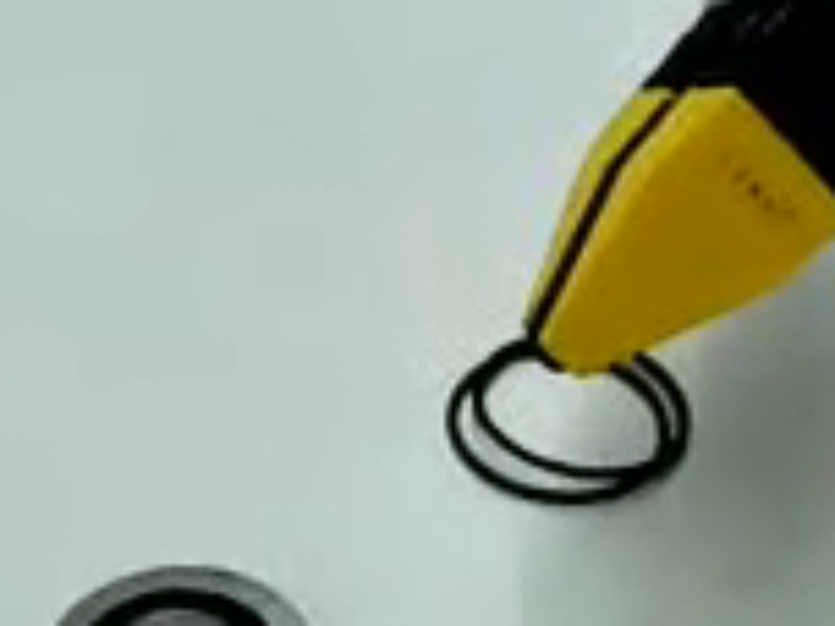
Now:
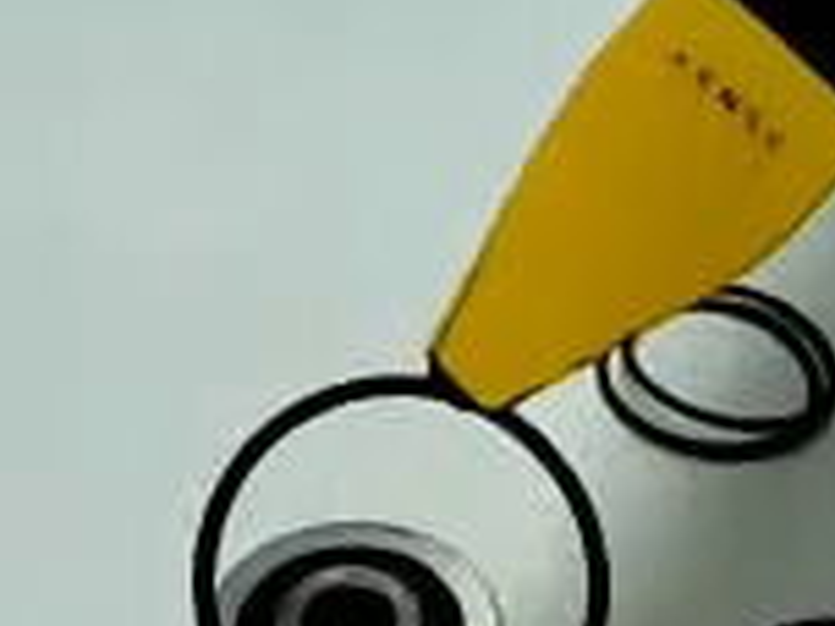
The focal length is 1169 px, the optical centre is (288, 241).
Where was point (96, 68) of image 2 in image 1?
[10, 106]
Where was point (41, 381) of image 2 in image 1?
out of view
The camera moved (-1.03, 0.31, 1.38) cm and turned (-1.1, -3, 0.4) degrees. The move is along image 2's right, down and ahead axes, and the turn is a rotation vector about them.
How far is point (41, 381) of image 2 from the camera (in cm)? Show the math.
In image 1: out of view, so can't triangulate
Estimated depth ~ 23.0 cm
